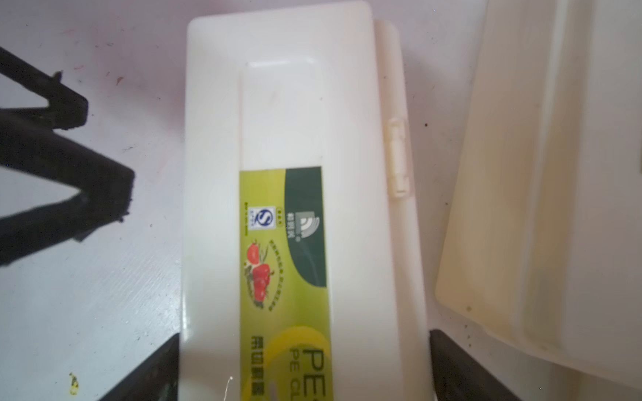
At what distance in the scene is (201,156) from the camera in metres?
0.093

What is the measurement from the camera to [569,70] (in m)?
0.112

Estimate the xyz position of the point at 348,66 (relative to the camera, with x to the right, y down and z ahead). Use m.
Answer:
(0.010, -0.048, 0.097)

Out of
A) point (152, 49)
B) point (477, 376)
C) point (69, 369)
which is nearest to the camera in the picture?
point (477, 376)

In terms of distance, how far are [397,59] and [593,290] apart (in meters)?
0.111

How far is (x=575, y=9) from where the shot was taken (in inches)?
4.62

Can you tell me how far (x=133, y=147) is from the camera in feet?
0.629

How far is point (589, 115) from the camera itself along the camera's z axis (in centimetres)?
10.8

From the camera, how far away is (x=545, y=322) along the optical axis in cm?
9.5

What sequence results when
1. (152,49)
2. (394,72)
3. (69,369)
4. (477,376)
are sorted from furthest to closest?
1. (152,49)
2. (69,369)
3. (394,72)
4. (477,376)

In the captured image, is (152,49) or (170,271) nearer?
(170,271)

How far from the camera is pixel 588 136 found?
107 millimetres

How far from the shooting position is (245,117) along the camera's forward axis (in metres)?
0.096

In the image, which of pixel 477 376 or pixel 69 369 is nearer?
pixel 477 376

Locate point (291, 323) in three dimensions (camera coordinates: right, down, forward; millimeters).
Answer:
(-10, 40, 85)

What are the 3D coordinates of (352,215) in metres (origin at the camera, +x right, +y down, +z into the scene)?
(0.011, 0.005, 0.089)

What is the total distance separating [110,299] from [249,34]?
0.195 meters

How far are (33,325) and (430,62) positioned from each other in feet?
1.172

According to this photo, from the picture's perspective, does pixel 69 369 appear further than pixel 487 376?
Yes

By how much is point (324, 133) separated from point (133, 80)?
0.205 meters

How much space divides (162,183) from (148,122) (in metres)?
0.050

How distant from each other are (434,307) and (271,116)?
6.46 inches

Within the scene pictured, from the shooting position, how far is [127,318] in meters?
0.171
